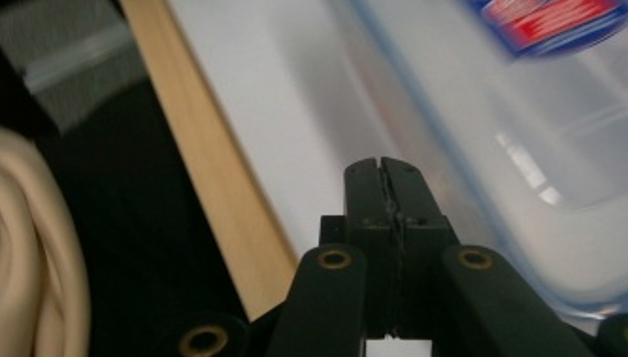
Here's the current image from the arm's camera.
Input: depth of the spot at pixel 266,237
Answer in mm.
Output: I'd estimate 202 millimetres.
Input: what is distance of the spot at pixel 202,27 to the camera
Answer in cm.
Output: Roughly 26.8 centimetres.
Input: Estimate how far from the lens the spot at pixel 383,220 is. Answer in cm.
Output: Approximately 8.2 centimetres.
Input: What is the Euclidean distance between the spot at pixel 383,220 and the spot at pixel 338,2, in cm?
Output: 12.1 centimetres
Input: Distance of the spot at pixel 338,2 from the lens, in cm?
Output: It's roughly 17.0 centimetres from the lens.
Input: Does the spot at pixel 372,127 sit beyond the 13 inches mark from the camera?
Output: Nope.
